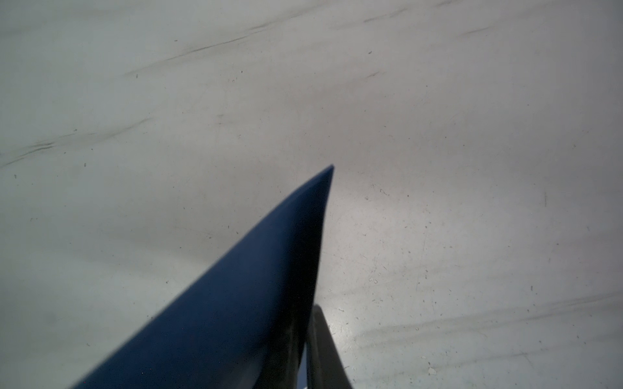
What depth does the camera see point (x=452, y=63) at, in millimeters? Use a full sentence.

The estimated depth of point (x=452, y=63) from the camera is 232 mm.

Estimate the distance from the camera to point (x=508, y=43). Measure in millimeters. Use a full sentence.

The distance between the camera and point (x=508, y=43) comes out to 234 mm.

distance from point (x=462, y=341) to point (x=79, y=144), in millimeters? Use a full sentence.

Between point (x=462, y=341) and point (x=79, y=144), the distance is 436 mm.

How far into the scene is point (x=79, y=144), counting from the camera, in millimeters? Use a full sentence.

From where the picture was taken, point (x=79, y=144) is about 224 mm away.

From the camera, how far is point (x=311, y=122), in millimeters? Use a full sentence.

The estimated depth of point (x=311, y=122) from the camera is 227 mm.

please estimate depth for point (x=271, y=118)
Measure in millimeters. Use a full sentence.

Measured from the camera, point (x=271, y=118) is 227 mm away.

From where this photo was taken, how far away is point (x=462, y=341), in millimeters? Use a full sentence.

The distance between the lens and point (x=462, y=341) is 222 mm.

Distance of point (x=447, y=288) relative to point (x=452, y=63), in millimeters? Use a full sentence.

Between point (x=452, y=63) and point (x=447, y=288), the distance is 220 mm.

